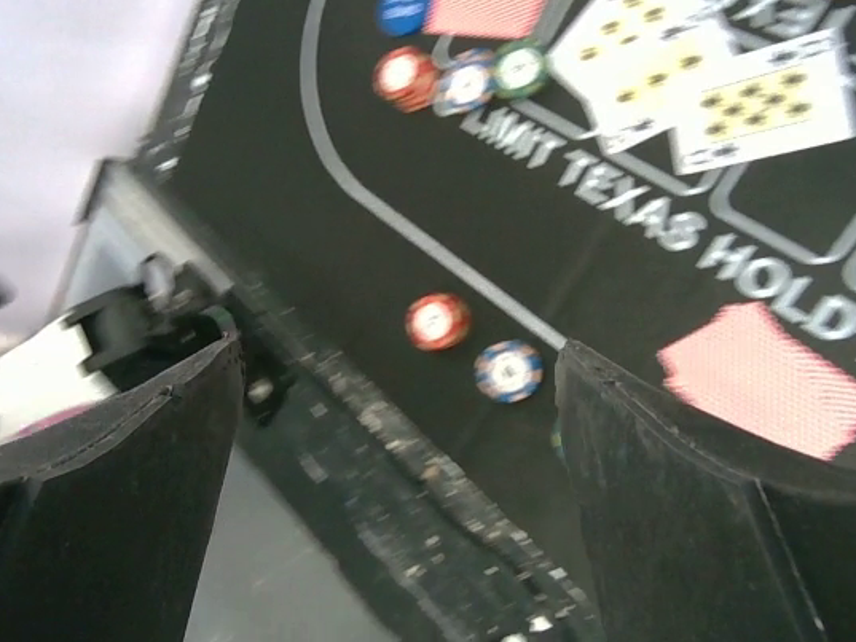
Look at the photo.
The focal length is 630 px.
1. Is 'go left' good advice for getting the gripper to the face-up card at column 781, row 97, judging by the camera view?
No.
2. In this frame rotated by 180 degrees, is the face-up card at column 781, row 97 to the right or left of the red-white chip at column 439, row 319?
Left.
3. If you crop this photo from the bottom edge upward, is the face-up card at column 781, row 97 the last of the two to be cut away, compared with the red-white chip at column 439, row 319?
Yes.
